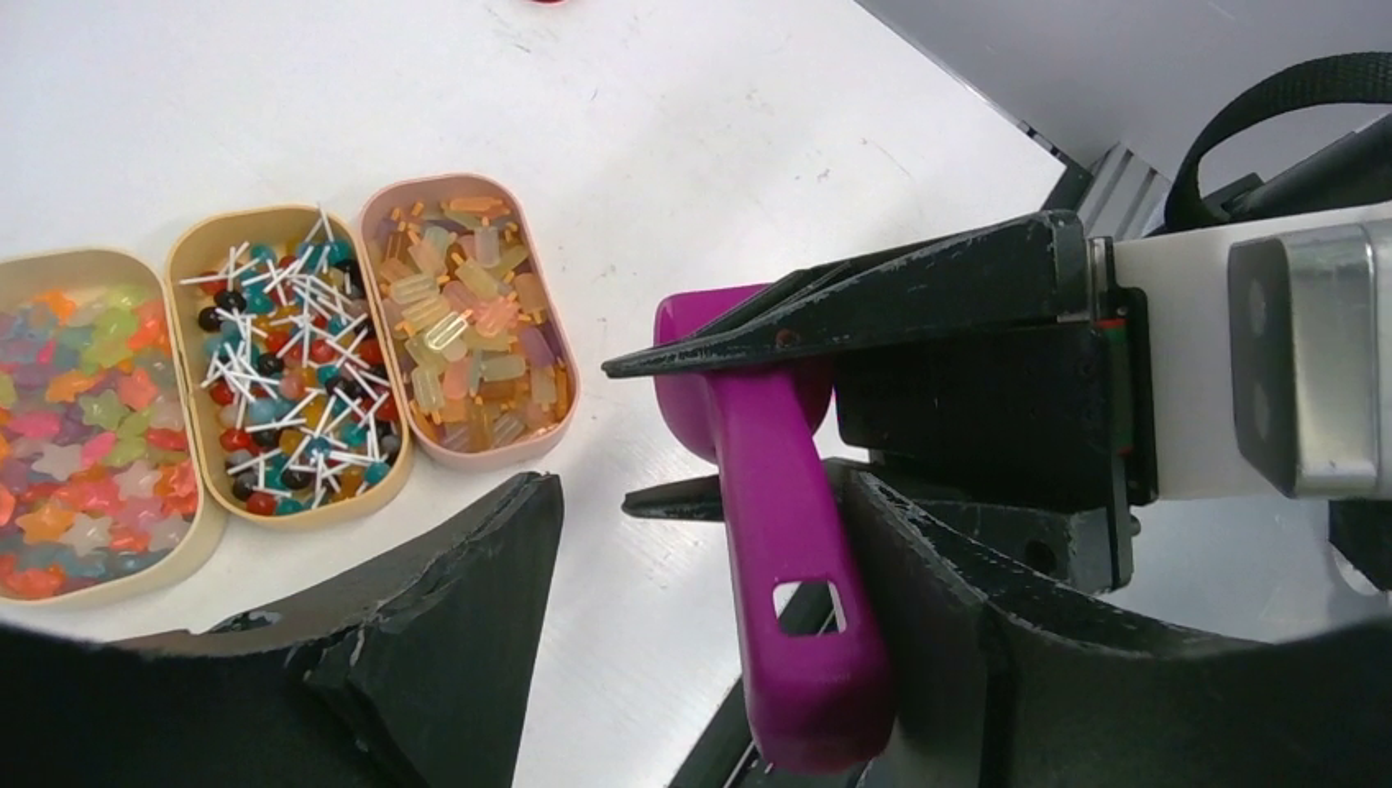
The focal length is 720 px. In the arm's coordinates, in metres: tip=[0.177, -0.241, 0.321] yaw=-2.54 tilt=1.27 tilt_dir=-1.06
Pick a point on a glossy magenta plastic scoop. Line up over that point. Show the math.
Glossy magenta plastic scoop: pixel (741, 414)
Where the gripper would land: (552, 616)
Gap right in the picture ≈ 0.014 m
Gap up in the picture ≈ 0.023 m
Picture right, in the arm's axes = (cos(yaw), sin(yaw)) = (cos(-2.54), sin(-2.54)) = (-0.824, -0.566)
Picture up, in the arm's axes = (-sin(yaw), cos(yaw)) = (0.566, -0.824)
Move = gap right × picture right + gap up × picture up = 0.014 × (-0.824, -0.566) + 0.023 × (0.566, -0.824) = (0.001, -0.027) m
Target = tip + move = (0.177, -0.241) + (0.001, -0.027) = (0.178, -0.268) m
Distance to move = √(0.001² + (-0.027)²) = 0.027 m
Lined up already (within 0.02 m)? 0.027 ≥ 0.02, so no
